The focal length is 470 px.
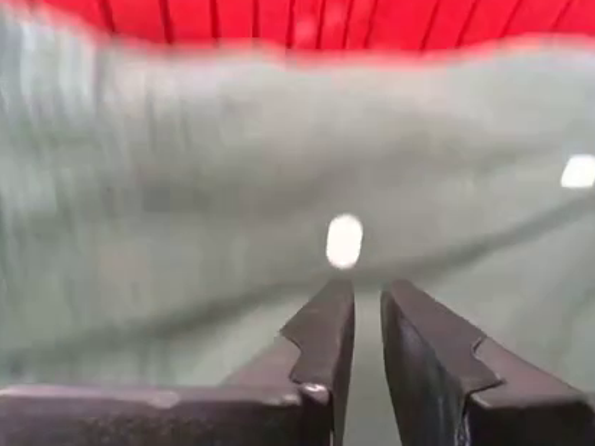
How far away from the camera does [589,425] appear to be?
3.4cm

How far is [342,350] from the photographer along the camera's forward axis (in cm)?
7.2

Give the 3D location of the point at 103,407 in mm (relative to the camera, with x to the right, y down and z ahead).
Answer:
(-15, 14, 35)

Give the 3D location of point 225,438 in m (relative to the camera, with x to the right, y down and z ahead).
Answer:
(-0.005, 0.016, 0.036)

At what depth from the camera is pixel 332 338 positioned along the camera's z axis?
2.88 inches

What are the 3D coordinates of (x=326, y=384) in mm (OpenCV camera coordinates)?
(4, 21, 60)

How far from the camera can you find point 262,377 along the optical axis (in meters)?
0.06

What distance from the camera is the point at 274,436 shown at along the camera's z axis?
0.115 feet

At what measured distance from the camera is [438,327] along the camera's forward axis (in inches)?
3.01

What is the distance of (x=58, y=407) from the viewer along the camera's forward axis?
3.6 cm

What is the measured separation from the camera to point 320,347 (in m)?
0.07

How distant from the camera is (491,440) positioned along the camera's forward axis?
49 mm
